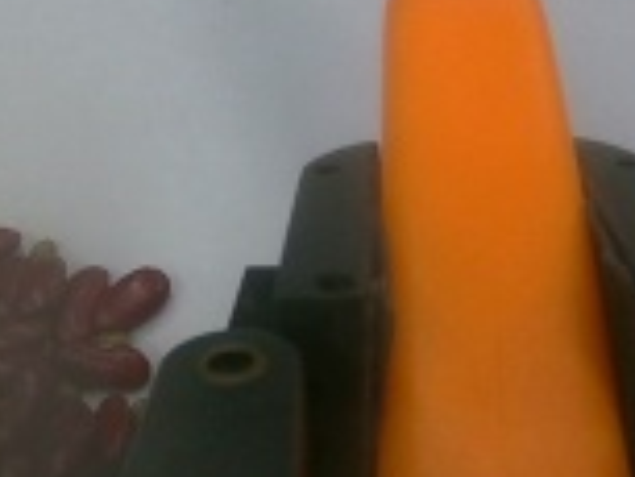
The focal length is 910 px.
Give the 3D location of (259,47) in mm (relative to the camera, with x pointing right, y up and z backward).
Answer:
(-13, 44, -207)

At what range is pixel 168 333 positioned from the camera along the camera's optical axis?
6.55 inches

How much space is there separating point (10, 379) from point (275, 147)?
6.8 centimetres

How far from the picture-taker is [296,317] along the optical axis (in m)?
0.08

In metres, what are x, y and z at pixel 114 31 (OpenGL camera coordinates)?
(-0.047, 0.049, -0.213)

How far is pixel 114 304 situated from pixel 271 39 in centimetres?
7.5

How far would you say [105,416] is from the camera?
155 mm

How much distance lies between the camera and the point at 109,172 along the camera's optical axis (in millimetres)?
188

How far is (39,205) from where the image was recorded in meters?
0.18

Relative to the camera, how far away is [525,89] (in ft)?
0.27

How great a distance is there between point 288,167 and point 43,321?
0.06 m

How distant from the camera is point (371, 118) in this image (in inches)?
7.58

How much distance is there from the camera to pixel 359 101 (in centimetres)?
19.5

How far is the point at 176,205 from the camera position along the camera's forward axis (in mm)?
182

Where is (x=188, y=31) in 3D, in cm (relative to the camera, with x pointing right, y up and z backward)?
(-3.0, 4.9, -21.1)
